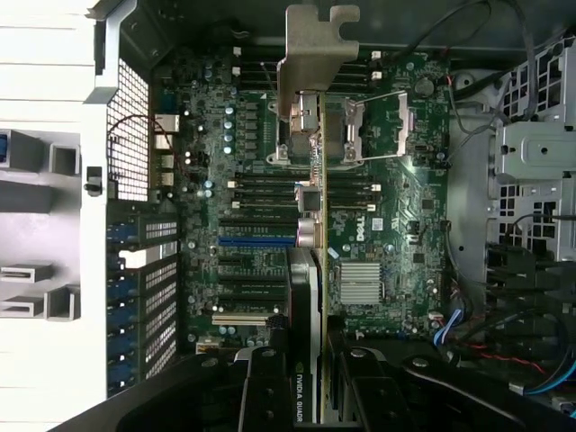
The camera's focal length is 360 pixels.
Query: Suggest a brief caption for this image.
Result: Gripper holding a graphics card over an open computer
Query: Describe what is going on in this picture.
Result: A gripper holds a graphics card on edge above an open computer case. Below it is a green circuit board with rows of slots and a silver heatsink, and there are cables along the right side of the case. A white surface with a grey piece of plastic on it is visible on the left.
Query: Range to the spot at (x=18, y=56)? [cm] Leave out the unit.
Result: 39.0
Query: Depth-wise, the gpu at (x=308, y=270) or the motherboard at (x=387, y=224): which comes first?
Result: gpu
